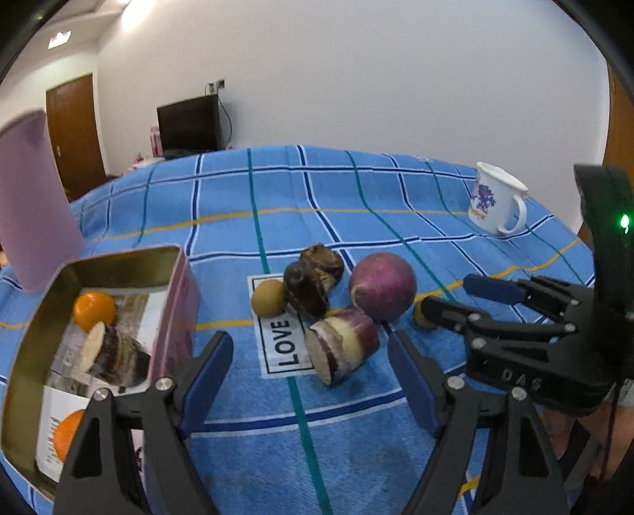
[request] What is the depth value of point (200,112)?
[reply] 132.1 centimeters
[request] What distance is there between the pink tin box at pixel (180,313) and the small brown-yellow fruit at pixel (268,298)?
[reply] 6.2 centimeters
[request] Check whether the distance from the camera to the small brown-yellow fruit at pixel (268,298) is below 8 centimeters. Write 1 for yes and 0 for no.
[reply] 0
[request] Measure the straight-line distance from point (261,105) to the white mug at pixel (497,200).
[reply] 151.6 centimeters
